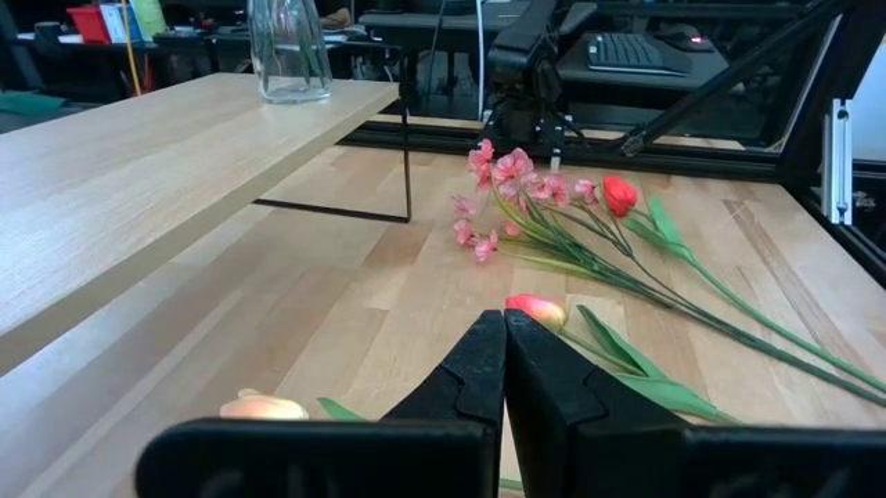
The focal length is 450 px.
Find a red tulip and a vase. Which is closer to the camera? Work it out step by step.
Red tulip: pixel (619, 192), depth: about 49.9 cm
Vase: pixel (291, 60), depth: about 34.0 cm
Depths: 34.0 < 49.9
Answer: vase
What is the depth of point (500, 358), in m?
0.078
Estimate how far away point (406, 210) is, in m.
0.519
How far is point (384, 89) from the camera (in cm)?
39.6
